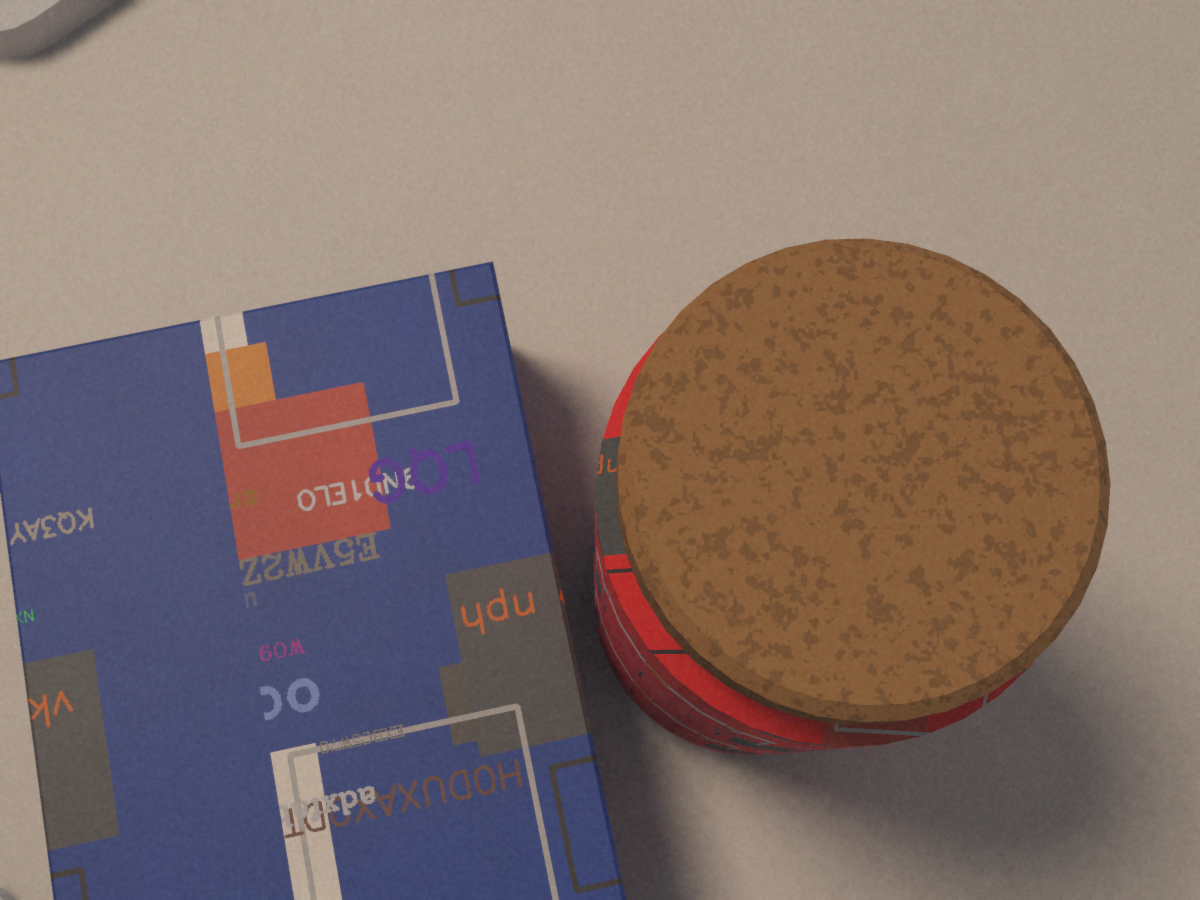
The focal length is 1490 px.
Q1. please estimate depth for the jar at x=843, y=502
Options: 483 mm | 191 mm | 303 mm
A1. 191 mm

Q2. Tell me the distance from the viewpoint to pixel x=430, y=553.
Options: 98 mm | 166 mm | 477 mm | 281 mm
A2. 281 mm

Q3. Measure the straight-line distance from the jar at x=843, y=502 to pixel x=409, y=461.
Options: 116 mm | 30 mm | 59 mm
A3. 116 mm

